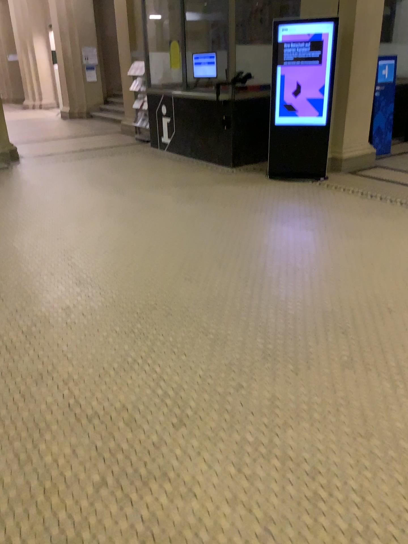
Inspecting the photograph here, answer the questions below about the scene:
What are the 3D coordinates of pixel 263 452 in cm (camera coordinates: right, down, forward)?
(24, 74, 178)

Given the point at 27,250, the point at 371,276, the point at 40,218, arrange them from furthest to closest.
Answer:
the point at 40,218 → the point at 27,250 → the point at 371,276

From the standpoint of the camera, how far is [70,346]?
249 cm

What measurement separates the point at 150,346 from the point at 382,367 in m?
1.21

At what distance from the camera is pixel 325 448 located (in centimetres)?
180

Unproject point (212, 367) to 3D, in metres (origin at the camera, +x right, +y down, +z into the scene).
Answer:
(0.05, 0.52, 2.29)

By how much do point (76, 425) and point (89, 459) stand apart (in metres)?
0.21

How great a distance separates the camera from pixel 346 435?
185 cm

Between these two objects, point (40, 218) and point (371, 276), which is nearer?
point (371, 276)

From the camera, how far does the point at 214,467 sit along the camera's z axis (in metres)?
1.73

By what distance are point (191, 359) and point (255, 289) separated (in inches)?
34.5

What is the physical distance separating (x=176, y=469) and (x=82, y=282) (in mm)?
1786

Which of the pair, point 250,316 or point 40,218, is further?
point 40,218

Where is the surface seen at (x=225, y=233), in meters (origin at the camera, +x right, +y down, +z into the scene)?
(0.20, -0.29, 4.05)

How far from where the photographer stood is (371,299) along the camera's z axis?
113 inches

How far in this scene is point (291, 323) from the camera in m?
2.65

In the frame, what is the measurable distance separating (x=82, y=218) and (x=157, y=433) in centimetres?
306

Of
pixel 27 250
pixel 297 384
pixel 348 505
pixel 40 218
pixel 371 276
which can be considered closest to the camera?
pixel 348 505

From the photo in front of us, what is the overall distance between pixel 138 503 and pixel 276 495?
1.61 feet

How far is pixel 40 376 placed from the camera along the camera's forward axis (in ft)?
7.44

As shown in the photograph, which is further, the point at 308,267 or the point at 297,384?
the point at 308,267

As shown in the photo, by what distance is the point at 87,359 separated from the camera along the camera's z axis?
238 centimetres

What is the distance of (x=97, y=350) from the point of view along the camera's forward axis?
245 centimetres
